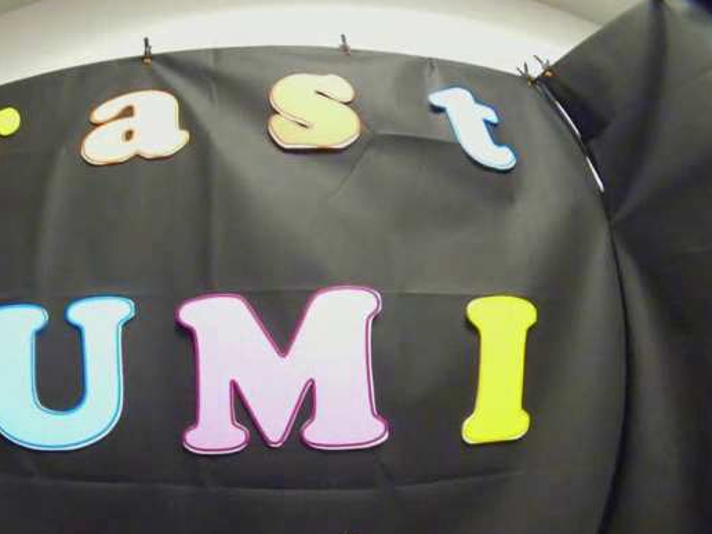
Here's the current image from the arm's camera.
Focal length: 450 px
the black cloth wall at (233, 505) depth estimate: 56.9 centimeters.
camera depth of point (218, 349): 65.5 centimeters.
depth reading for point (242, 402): 63.5 centimeters.
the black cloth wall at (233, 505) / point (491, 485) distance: 44.3 centimeters.
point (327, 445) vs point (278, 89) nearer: Point (327, 445).
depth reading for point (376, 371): 68.8 centimeters.
